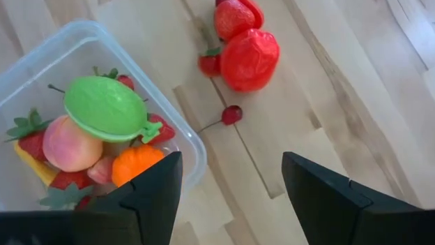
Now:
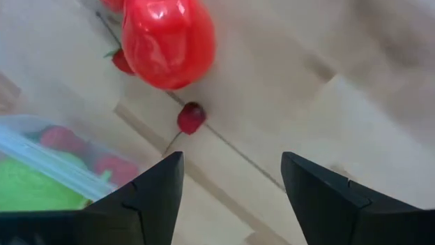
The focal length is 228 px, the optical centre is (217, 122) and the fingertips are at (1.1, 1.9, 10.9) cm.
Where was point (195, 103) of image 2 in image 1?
[239, 107]
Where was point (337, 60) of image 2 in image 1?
[323, 120]
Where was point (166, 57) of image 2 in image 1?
[254, 68]
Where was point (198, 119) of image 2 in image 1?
[237, 116]
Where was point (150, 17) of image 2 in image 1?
[260, 46]
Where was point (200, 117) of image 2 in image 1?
[238, 116]
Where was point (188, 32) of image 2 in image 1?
[272, 63]
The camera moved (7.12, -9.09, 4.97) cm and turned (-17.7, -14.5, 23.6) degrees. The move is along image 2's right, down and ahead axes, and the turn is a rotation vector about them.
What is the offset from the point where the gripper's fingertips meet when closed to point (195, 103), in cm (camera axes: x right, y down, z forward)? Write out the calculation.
Match in image 1: (239, 107)
Lens distortion: small
Corrected for the turn = (239, 107) rotated by (17.7, 14.5, -23.6) degrees = (278, 9)
Parallax in y = 9 - 103 = -94 px
Pixels from centre = 9 - 122 = -113 px
Depth = (focal length * move down - pixels from centre * move ahead) / parallax = (228 * (-9.09) - (-113) * 4.97) / (-94) = (-2072.52 - (-561.61)) / (-94) = -1510.91 / (-94) = 16.1 cm
Right of the camera = (x - centre x) * depth / focal length = (195 - 217) * 16.1 / 228 = -1.6 cm
Down from the camera = (y - centre y) * depth / focal length = (103 - 122) * 16.1 / 228 = -1.3 cm
From the fingertips = (right, down, depth) - fingertips = (-1.6, -1.3, 16.1) - (1.1, 1.9, 10.9) = (-2.7, -3.2, 5.2) cm
Is that point where the fingertips would close? no
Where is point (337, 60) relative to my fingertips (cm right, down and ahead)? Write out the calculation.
Match in image 1: (323, 120)
Lens distortion: small
Corrected for the turn = (323, 120) rotated by (17.7, 14.5, -23.6) degrees = (388, -28)
Parallax in y = -28 - 60 = -88 px
Pixels from centre = -28 - 122 = -150 px
Depth = (focal length * move down - pixels from centre * move ahead) / parallax = (228 * (-9.09) - (-150) * 4.97) / (-88) = (-2072.52 - (-745.5)) / (-88) = -1327.02 / (-88) = 15.1 cm
Right of the camera ≈ 8.1 cm
Down from the camera ≈ -4.2 cm
From the fingertips = (right, down, depth) - fingertips = (8.1, -4.2, 15.1) - (1.1, 1.9, 10.9) = (7.0, -6.1, 4.2) cm
Is that point where the fingertips would close? no
